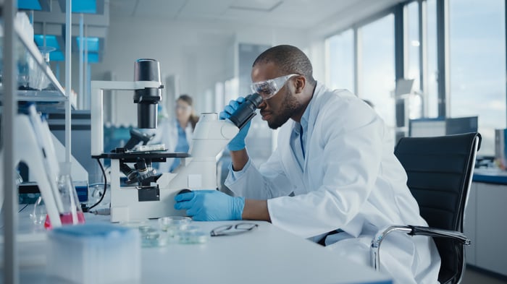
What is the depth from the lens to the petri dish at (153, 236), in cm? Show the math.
Edge pixels: (140, 237), (167, 237)
Physical size across the view ≈ 5.8 cm
Size in pixels = 167 - 140 = 27 px
Focal length ≈ 420 px
Depth = focal length * physical size / size in pixels = 420 * 5.8 / 27 = 90.2 cm
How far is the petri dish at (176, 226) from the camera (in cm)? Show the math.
Edge pixels: (158, 223), (191, 221)
Physical size across the view ≈ 8.3 cm
Size in pixels = sqrt((191 - 158)^2 + (223 - 221)^2) = 33 px
Depth = focal length * physical size / size in pixels = 420 * 8.3 / 33 = 105.6 cm
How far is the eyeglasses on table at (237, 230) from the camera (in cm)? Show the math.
Edge pixels: (209, 232), (258, 225)
Physical size across the view ≈ 12.1 cm
Size in pixels = sqrt((258 - 209)^2 + (232 - 225)^2) = 49 px
Depth = focal length * physical size / size in pixels = 420 * 12.1 / 49 = 103.7 cm
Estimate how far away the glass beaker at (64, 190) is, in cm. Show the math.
Edge pixels: (62, 162), (73, 224)
Physical size across the view ≈ 13.4 cm
Size in pixels = sqrt((73 - 62)^2 + (224 - 162)^2) = 63 px
Depth = focal length * physical size / size in pixels = 420 * 13.4 / 63 = 89.3 cm
